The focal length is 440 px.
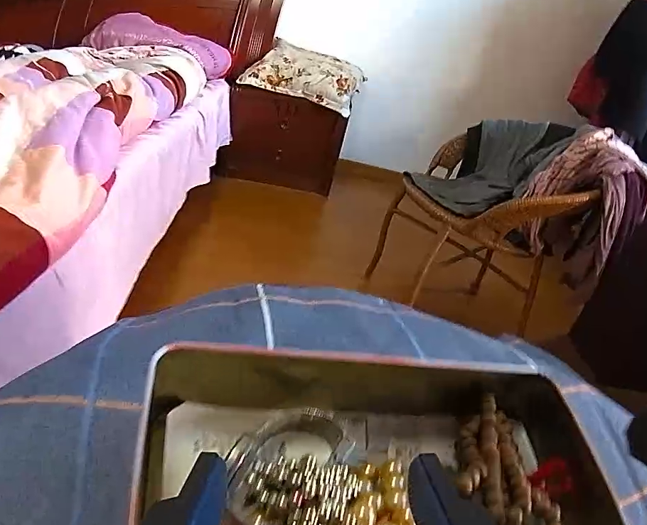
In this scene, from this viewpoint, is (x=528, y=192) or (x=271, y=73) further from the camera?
(x=271, y=73)

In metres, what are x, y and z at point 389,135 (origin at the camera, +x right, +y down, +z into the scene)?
(0.355, -0.708, 2.323)

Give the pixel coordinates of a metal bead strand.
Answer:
(318, 522)

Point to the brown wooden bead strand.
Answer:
(503, 472)

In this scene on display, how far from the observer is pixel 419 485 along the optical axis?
10.0 centimetres

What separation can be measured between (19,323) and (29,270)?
82 mm

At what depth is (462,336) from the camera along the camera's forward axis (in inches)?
11.52

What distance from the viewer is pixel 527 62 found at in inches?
82.06

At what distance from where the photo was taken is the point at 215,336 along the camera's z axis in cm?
23.3

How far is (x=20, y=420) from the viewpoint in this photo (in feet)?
0.51

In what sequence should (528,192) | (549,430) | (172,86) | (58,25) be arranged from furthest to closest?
(58,25), (172,86), (528,192), (549,430)

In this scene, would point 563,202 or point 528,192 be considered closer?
point 563,202

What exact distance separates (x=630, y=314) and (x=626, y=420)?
129.6 centimetres

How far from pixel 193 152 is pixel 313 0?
1.20 meters

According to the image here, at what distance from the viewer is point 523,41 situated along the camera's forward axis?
2025 millimetres

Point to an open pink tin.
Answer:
(162, 415)

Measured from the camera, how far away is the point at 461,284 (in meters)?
1.63

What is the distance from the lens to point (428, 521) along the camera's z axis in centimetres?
8.7

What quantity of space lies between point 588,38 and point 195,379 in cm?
278.7

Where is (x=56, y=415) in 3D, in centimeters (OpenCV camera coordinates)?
(-12.2, 6.4, 16.3)
